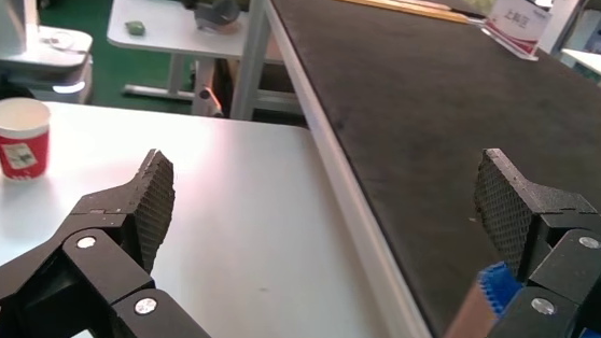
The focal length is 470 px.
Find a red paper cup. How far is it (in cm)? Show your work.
Pixel: (18, 137)
Edge pixels: (17, 96), (17, 179)
Size in the image = 179 - 96 = 83 px
True size ≈ 11.7 cm
Depth = focal length · true size / size in the image = 470 · 11.7 / 83 = 66.3 cm
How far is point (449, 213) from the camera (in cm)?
46.7
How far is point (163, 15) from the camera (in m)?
1.441
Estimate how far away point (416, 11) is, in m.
1.111
